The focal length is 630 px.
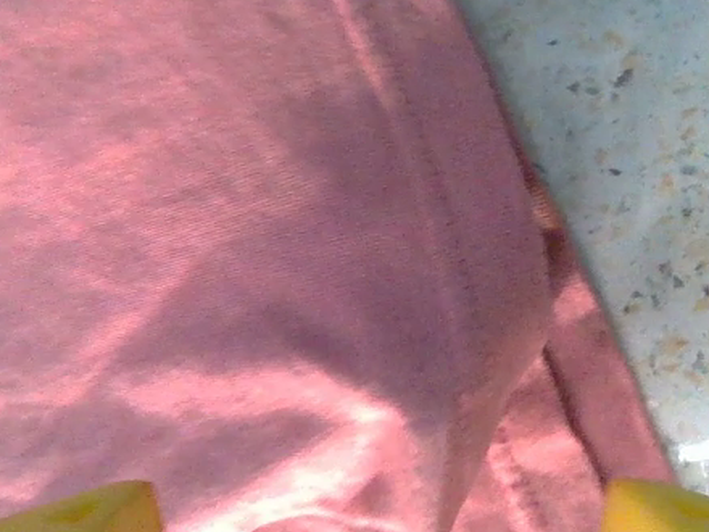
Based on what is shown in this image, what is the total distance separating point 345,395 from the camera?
0.126 metres

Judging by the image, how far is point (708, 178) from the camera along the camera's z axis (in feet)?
0.344

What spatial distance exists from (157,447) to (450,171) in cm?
10.6

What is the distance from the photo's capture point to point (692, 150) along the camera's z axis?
10.5 centimetres

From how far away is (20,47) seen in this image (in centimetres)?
15.0

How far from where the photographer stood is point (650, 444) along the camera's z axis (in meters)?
0.119

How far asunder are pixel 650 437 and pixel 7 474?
18.0cm

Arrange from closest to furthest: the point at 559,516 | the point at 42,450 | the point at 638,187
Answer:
the point at 638,187 → the point at 559,516 → the point at 42,450

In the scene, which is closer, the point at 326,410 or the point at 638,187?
the point at 638,187

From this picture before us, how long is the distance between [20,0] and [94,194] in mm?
47

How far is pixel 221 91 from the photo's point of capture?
134mm

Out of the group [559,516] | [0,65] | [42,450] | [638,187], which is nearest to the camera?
[638,187]

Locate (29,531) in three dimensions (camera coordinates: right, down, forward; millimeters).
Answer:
(-39, 32, 75)

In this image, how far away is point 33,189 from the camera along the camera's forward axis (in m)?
0.158

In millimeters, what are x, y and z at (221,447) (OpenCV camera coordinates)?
(-33, 45, 155)

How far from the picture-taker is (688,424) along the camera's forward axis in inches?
4.56

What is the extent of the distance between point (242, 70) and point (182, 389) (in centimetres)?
7.8

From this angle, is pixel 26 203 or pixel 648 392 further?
pixel 26 203

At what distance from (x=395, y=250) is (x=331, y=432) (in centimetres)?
4.0

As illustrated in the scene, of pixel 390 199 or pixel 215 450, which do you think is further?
pixel 215 450

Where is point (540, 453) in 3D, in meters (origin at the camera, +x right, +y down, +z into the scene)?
(0.038, 0.039, 0.127)

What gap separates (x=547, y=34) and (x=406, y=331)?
59 millimetres

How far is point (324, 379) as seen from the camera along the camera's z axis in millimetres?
129
